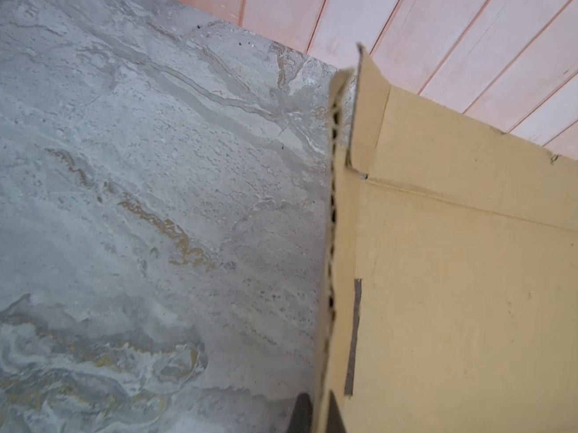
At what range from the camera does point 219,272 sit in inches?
7.99

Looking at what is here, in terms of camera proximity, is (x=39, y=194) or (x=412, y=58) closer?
(x=39, y=194)

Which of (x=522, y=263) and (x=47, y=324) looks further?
(x=522, y=263)

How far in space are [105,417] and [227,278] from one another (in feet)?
0.302

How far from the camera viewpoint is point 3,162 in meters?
0.197

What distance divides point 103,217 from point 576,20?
44.1 centimetres

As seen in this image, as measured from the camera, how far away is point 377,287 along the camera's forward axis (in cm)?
16.3

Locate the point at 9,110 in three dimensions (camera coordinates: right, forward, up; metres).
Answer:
(-0.177, 0.211, 0.062)

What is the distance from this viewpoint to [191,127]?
24.6cm

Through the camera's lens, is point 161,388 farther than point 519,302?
No

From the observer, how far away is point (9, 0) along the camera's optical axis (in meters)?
0.247

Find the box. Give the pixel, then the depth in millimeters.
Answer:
(472,309), 187 millimeters

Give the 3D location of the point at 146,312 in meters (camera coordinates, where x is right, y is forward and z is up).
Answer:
(-0.083, 0.181, -0.054)

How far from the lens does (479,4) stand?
0.917 ft

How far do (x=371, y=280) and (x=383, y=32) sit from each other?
260mm

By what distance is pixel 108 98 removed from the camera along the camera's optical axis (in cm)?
23.6

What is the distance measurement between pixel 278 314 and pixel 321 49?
0.873 ft

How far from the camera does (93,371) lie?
0.163 m
